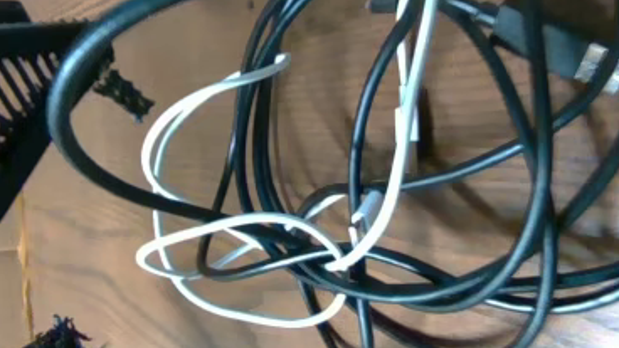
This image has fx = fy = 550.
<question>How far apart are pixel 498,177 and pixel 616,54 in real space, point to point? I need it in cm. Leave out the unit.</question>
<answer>5.6</answer>
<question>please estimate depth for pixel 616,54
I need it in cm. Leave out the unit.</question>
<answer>14.1</answer>
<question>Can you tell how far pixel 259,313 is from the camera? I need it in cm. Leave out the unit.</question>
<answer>30.8</answer>
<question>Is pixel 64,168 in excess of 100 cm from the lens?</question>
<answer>no</answer>
